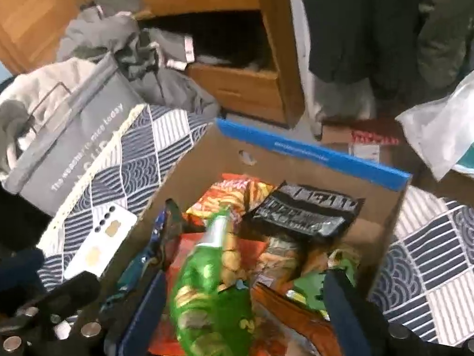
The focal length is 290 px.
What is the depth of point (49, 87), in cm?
44.9
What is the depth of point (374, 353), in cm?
6.5
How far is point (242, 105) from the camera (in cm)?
89.2
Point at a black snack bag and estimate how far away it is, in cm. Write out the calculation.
Location: (306, 213)
Edges: (259, 204), (351, 222)
Span in the image = sqrt((351 - 259)^2 + (222 - 204)^2) = 94 px
Actual span ≈ 9.4 cm
Depth = focal length * actual span / span in the image = 290 * 9.4 / 94 = 29.0 cm
